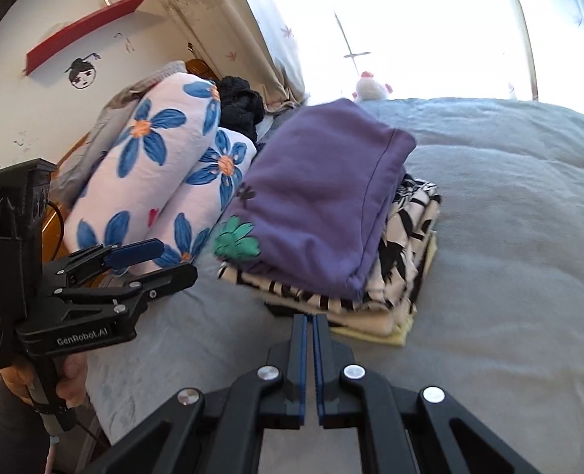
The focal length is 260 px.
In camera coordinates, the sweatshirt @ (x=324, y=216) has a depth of 321 millimetres.
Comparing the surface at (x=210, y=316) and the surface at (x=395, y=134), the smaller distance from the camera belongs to the surface at (x=395, y=134).
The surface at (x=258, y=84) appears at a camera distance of 1141 millimetres.
